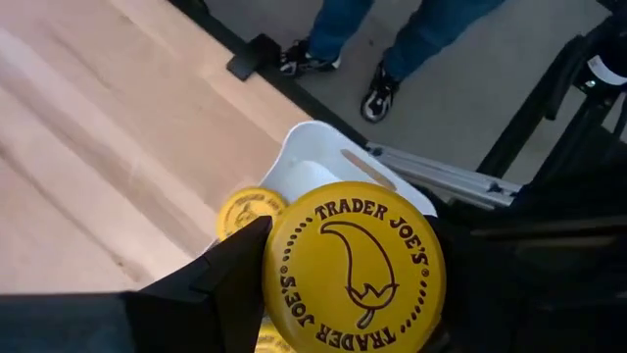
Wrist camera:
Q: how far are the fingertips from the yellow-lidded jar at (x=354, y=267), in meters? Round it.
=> 0.03 meters
